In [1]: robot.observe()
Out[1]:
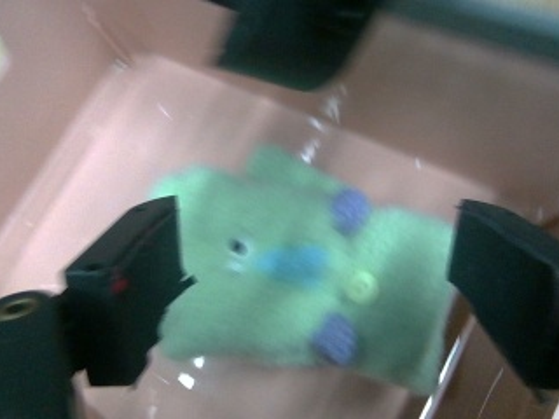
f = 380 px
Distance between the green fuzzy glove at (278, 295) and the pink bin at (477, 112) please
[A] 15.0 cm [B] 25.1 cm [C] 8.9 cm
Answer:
[C] 8.9 cm
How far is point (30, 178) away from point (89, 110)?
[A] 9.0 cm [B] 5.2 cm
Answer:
[B] 5.2 cm
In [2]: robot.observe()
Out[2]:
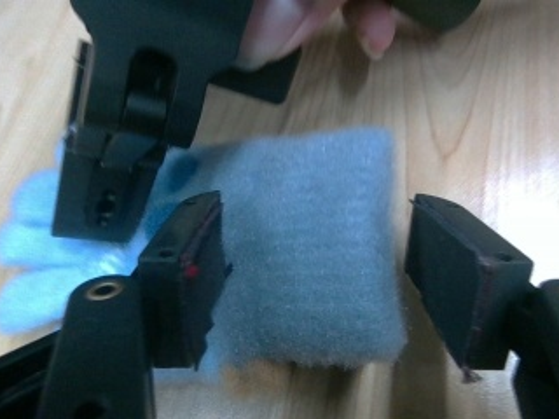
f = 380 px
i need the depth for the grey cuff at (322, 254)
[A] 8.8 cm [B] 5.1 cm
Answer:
[A] 8.8 cm
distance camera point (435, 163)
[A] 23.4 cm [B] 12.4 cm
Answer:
[B] 12.4 cm
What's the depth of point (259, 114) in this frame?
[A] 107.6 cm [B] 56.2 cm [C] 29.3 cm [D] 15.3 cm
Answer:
[D] 15.3 cm
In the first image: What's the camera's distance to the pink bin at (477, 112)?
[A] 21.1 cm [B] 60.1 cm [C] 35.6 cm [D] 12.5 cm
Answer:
[D] 12.5 cm
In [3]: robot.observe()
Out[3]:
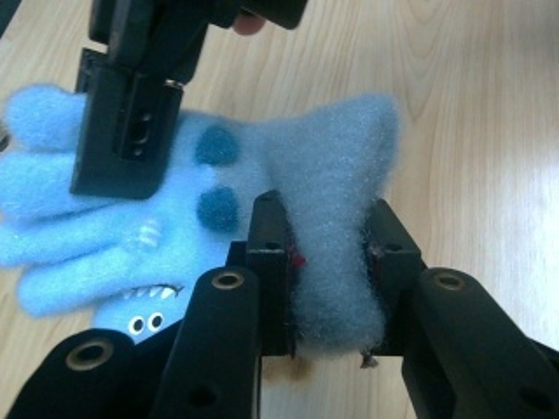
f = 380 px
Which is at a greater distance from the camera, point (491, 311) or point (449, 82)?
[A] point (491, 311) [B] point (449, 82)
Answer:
[B] point (449, 82)
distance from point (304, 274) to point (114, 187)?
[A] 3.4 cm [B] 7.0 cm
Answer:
[B] 7.0 cm
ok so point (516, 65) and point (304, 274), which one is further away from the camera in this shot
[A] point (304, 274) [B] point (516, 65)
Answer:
[B] point (516, 65)
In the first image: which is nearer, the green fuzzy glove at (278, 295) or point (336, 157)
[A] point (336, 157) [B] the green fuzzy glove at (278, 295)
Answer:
[B] the green fuzzy glove at (278, 295)
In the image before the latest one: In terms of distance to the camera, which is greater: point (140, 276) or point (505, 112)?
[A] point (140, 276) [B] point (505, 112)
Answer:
[B] point (505, 112)
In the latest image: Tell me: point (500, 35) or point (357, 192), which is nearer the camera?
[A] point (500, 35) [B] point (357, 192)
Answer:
[B] point (357, 192)
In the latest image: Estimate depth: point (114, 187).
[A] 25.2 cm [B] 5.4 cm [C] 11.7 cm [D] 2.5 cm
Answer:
[C] 11.7 cm
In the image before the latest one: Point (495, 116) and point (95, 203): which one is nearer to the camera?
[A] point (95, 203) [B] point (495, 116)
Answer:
[A] point (95, 203)
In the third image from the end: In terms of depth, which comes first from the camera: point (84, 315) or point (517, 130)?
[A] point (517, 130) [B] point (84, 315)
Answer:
[B] point (84, 315)
